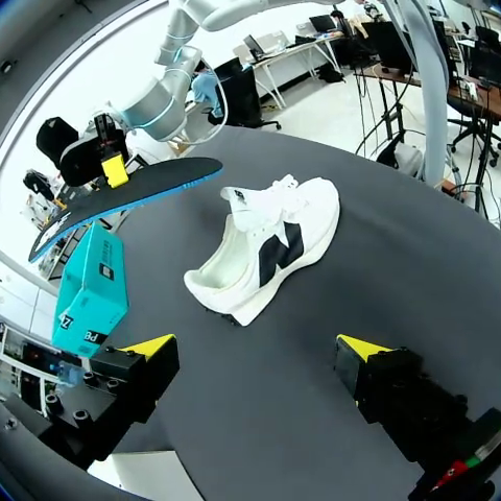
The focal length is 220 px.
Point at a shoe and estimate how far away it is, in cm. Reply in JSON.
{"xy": [281, 227], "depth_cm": 31.0}
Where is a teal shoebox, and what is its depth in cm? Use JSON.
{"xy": [93, 303], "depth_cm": 45.3}
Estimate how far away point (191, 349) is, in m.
0.370
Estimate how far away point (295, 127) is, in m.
2.124
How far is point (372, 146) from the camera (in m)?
1.428
